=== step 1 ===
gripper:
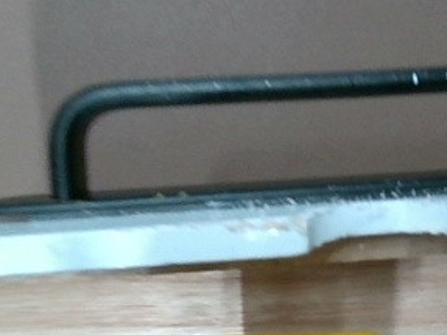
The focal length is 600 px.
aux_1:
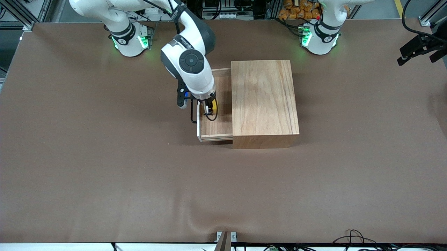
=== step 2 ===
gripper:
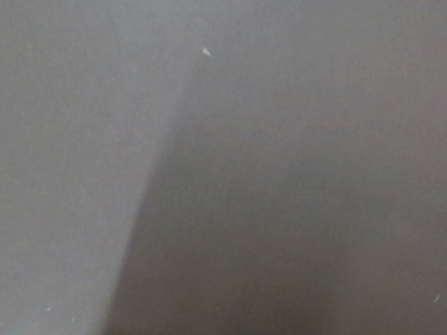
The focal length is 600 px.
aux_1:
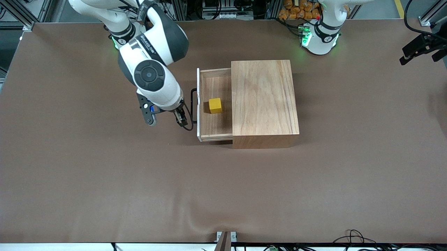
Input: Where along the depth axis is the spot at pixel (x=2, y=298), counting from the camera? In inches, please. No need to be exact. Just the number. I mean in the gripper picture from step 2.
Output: 16
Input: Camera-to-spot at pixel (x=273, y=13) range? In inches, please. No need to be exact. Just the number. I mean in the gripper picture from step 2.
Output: 16
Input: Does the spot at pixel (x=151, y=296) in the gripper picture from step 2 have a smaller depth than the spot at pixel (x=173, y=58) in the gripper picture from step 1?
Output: Nope
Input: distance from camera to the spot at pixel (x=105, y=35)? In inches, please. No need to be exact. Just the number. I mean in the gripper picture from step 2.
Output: 16
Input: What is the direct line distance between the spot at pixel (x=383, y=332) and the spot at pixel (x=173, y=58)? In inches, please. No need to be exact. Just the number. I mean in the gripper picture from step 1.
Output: 7
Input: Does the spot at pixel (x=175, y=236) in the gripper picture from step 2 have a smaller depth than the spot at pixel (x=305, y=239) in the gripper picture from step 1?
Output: Nope
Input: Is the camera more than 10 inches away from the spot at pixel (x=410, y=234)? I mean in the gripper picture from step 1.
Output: Nope
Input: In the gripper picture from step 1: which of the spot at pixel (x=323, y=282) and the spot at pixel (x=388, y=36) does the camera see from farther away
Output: spot at pixel (x=388, y=36)
